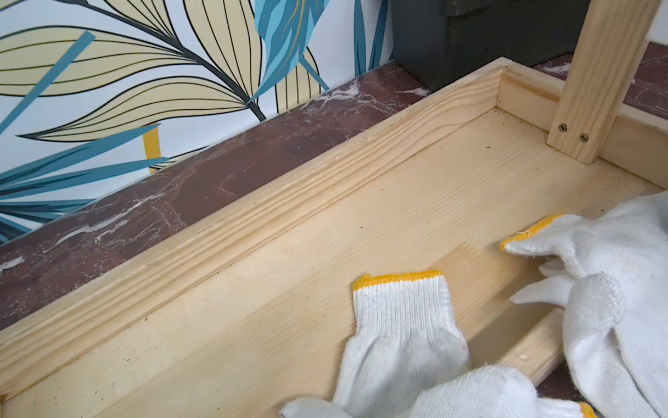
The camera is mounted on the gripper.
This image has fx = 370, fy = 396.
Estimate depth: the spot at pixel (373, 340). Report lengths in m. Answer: 0.26 meters.
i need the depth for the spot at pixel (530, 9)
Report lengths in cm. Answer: 43 centimeters.
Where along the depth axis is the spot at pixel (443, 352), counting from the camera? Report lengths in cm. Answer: 23 centimeters.
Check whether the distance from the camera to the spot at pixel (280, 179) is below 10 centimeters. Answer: No.
